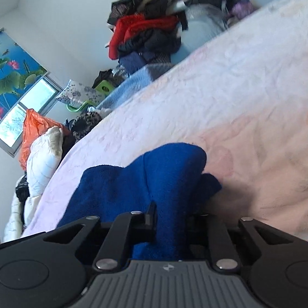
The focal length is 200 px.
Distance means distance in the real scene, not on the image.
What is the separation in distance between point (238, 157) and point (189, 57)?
0.359 m

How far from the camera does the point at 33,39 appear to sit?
221.3 centimetres

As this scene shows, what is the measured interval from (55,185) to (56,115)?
194.8 centimetres

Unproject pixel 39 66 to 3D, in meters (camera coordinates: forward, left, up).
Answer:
(2.268, 1.573, 1.184)

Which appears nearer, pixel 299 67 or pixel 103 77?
pixel 299 67

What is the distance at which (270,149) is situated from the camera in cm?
13.8

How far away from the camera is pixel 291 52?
0.178 m

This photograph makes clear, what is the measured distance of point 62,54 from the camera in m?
2.521

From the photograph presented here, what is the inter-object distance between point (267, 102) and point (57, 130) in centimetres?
95.2

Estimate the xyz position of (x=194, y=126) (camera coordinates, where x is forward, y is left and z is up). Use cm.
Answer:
(24.2, -4.9, 3.3)

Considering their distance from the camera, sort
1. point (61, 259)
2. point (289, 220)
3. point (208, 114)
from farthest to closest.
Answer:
point (208, 114), point (289, 220), point (61, 259)

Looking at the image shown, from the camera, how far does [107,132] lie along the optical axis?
541 millimetres

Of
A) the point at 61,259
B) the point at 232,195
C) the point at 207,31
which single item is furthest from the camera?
the point at 207,31

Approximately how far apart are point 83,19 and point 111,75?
88.6cm

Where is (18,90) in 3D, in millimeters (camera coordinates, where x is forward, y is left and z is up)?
(2052, 1702, 791)

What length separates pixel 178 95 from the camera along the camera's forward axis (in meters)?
0.338

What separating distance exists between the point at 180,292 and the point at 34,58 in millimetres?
3047

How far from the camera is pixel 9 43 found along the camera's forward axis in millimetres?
1963

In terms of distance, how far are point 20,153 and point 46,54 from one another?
2029mm

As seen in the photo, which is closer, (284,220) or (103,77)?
(284,220)

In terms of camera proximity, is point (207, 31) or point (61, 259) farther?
point (207, 31)

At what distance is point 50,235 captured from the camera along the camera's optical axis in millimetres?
70

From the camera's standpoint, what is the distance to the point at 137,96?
0.561 m
